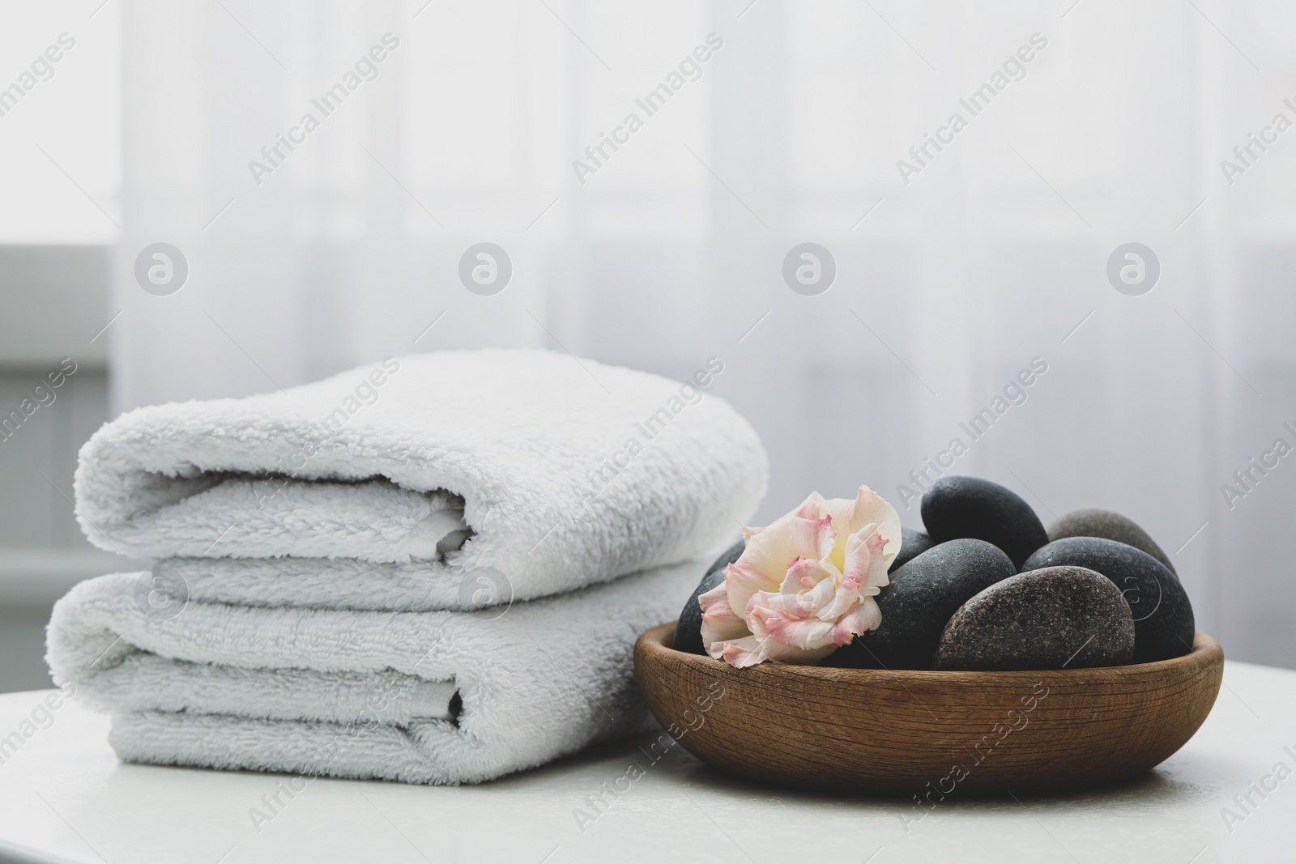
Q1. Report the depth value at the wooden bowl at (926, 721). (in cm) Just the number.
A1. 54.0

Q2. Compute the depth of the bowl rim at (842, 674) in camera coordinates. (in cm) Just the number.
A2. 54.7

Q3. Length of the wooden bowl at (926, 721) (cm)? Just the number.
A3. 18.0

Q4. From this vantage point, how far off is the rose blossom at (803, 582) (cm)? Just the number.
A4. 57.8

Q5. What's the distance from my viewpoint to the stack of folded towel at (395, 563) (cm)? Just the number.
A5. 61.5

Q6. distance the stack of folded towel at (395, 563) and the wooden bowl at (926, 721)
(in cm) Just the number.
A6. 20.1

